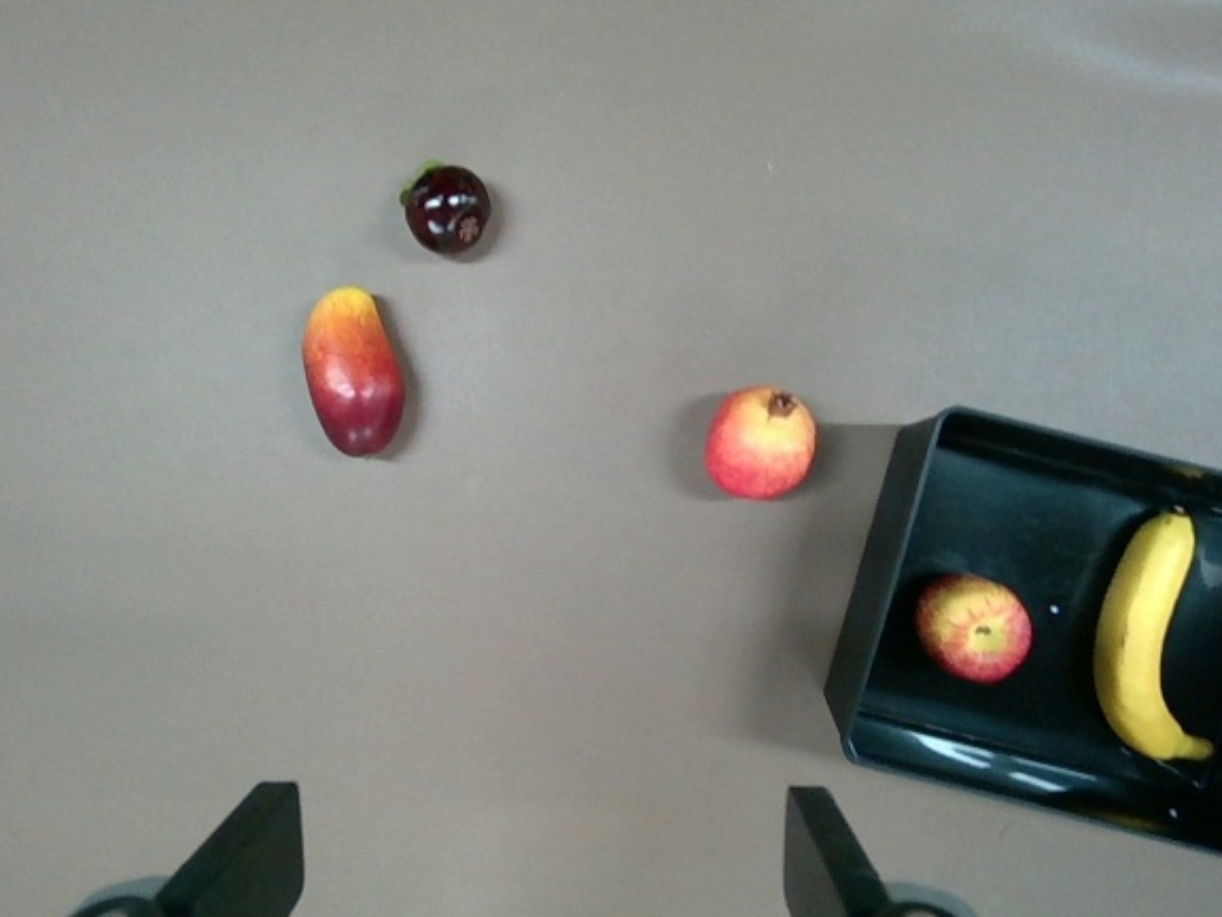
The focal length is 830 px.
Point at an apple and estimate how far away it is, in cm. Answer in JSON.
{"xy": [764, 434], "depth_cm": 55.0}
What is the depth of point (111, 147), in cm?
62.3
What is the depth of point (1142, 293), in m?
0.597
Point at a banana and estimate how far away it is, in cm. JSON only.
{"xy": [1142, 595], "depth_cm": 58.0}
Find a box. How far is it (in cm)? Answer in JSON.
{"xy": [1019, 504], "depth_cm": 61.7}
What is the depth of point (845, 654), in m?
0.606
